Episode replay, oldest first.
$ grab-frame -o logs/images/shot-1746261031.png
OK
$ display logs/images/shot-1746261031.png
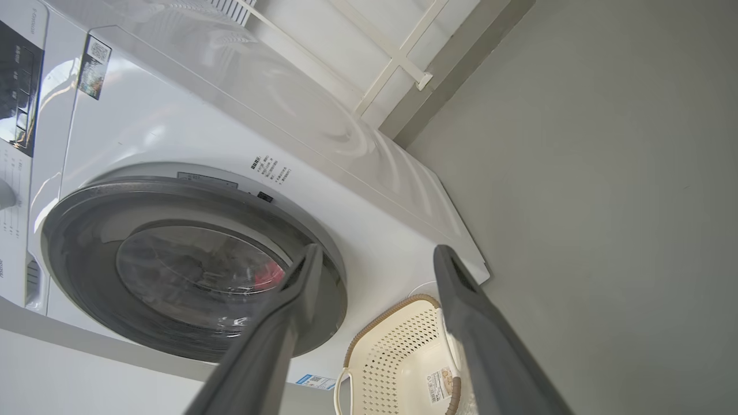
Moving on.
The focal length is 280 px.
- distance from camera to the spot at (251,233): 39.1 cm
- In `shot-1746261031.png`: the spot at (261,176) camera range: 38.4 cm
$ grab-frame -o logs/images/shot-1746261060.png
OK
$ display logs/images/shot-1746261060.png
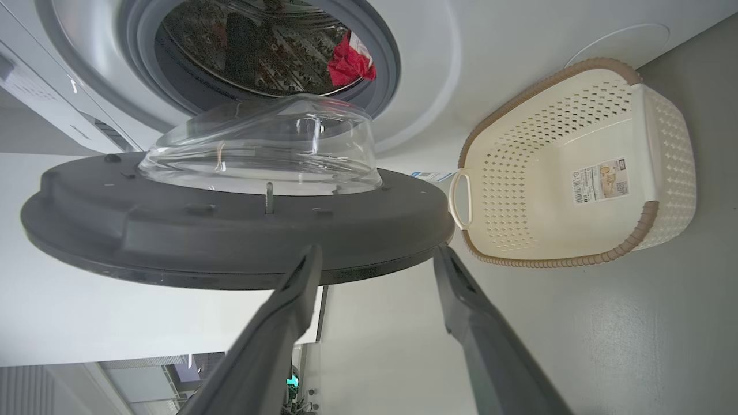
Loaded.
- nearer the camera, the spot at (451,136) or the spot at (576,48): the spot at (576,48)
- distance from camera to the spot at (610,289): 42.0 cm
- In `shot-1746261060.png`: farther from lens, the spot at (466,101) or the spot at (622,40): the spot at (466,101)
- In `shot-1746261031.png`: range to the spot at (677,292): 34.5 cm
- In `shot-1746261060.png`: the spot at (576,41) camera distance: 28.6 cm
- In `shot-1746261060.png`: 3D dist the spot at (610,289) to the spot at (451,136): 34.7 cm
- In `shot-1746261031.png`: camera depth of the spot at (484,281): 58.4 cm
